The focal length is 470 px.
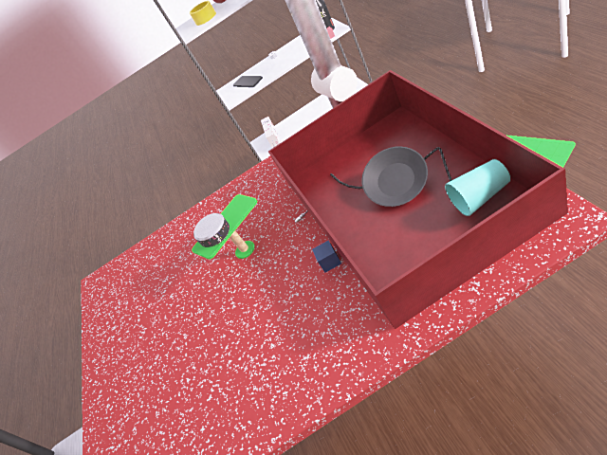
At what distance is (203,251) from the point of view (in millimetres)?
1120

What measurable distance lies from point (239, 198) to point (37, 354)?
1.940 m

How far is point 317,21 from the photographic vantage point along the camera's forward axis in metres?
1.166

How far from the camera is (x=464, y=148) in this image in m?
1.124

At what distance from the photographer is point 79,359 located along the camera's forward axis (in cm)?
230.8

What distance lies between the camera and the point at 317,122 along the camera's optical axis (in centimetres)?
126.8

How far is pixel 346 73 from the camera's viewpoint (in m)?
1.260

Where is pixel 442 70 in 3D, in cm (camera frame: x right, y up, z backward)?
(76.9, 86.9, -258.8)

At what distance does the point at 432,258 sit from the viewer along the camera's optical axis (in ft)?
2.674

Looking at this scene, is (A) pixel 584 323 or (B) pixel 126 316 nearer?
(B) pixel 126 316

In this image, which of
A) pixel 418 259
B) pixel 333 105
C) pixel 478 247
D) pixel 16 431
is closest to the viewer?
pixel 478 247

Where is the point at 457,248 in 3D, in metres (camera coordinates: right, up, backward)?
(0.273, -0.038, -0.827)

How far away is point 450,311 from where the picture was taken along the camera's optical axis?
2.849 feet

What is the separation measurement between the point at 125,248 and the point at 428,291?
2311 millimetres

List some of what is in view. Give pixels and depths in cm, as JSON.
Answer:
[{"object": "can", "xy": [211, 229], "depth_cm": 110.1}, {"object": "plate", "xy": [395, 176], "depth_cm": 112.9}, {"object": "cup", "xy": [477, 186], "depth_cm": 93.9}, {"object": "cube", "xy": [326, 256], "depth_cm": 103.0}]

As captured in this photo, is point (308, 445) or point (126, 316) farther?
point (308, 445)

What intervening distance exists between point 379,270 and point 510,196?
0.312 m

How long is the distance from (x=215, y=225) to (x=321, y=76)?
506 mm
